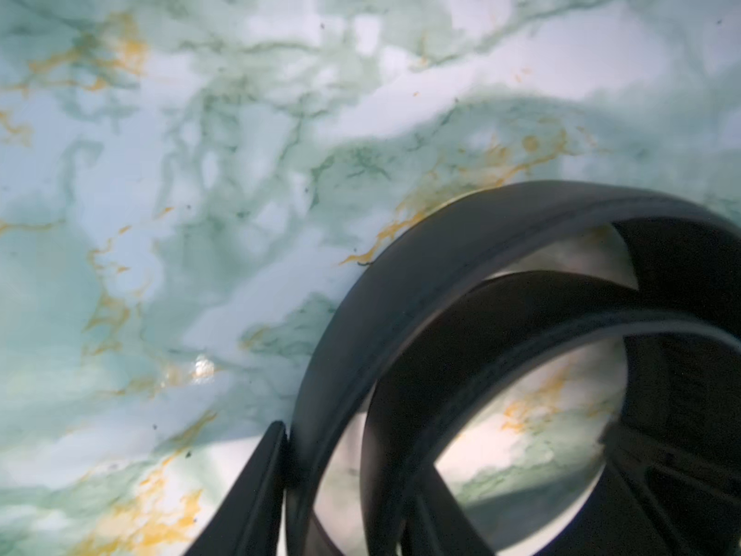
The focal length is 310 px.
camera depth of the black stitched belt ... 105 mm
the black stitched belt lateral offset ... 123 mm to the right
